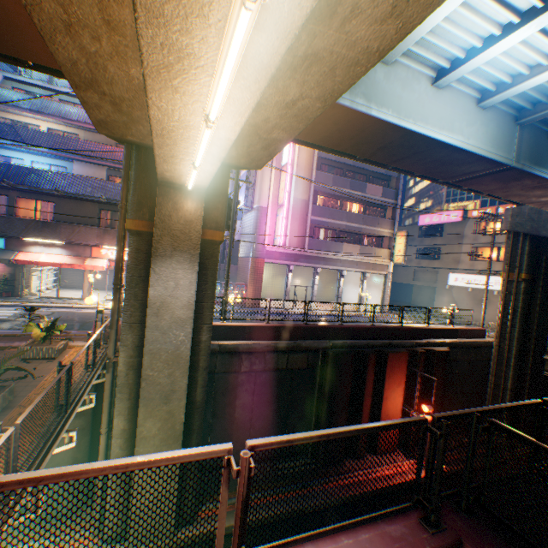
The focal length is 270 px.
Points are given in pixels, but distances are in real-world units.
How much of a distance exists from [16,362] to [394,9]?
1242 cm

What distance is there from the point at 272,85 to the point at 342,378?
13606 millimetres

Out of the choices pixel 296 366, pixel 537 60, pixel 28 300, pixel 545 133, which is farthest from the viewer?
pixel 28 300

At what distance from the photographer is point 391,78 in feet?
21.7

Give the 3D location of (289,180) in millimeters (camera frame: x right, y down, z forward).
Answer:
(1332, -7886, 23047)

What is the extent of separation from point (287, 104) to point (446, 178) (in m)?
7.87

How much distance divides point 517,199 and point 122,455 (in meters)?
18.2

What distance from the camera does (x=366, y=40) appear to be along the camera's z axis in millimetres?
3424

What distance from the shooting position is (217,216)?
10.0 metres

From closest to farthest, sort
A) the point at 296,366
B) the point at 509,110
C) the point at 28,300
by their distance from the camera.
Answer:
the point at 509,110 → the point at 296,366 → the point at 28,300

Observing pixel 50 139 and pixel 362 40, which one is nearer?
pixel 362 40

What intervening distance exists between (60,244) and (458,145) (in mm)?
23318

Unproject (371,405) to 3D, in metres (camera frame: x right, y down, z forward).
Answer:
(5.56, 7.51, 15.66)

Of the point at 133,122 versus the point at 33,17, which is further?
the point at 133,122

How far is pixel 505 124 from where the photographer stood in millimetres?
8211

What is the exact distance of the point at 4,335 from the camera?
11.5m

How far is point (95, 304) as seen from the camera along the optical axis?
19344mm

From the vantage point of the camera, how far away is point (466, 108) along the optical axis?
7.58 meters

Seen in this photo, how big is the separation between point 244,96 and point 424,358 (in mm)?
17415

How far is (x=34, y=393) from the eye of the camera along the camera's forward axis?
7008 mm

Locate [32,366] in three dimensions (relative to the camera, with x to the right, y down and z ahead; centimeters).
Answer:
(-750, 288, 849)

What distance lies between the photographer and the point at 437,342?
57.8 feet

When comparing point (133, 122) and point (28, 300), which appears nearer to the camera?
point (133, 122)
